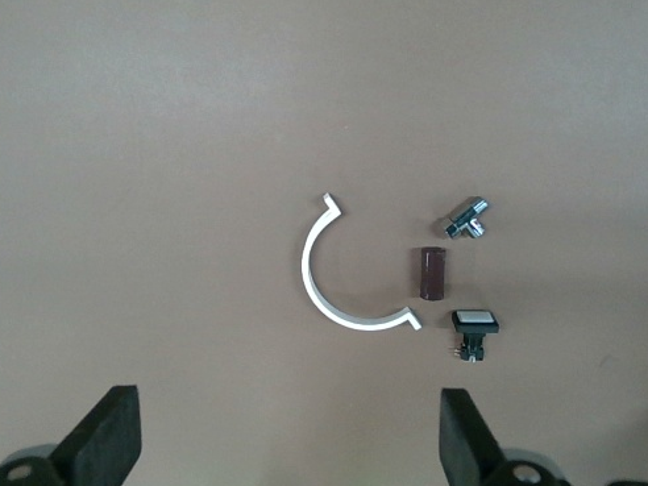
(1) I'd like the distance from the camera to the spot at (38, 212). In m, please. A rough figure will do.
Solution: 0.65 meters
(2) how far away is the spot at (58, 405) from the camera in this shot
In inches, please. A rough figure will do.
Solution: 28 inches
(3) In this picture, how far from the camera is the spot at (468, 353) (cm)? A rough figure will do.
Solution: 65 centimeters
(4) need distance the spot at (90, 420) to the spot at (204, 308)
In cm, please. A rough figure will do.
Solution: 54 centimeters
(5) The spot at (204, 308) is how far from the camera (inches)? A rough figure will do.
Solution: 26 inches
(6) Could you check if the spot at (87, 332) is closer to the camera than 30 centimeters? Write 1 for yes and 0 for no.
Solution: 0
